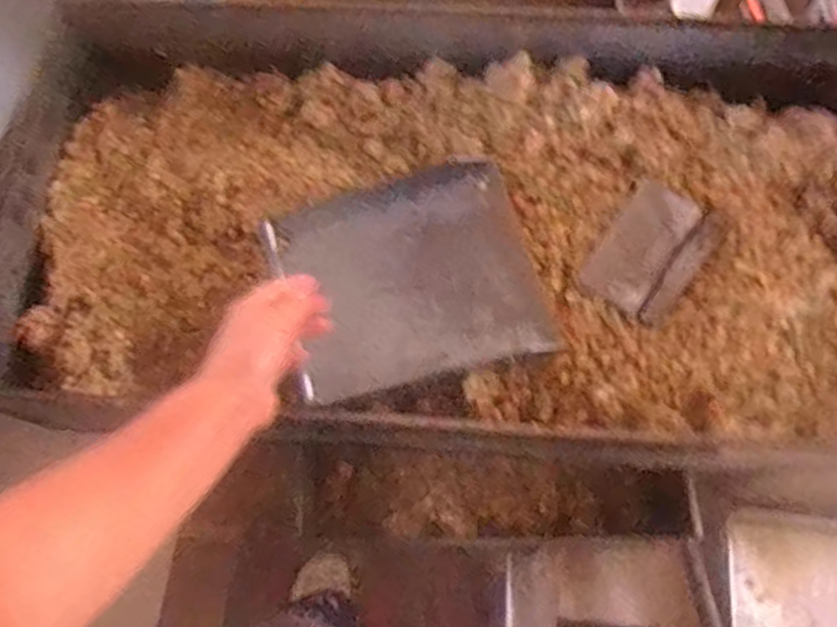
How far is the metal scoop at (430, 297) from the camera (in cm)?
78.5
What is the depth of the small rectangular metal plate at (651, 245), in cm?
78.4
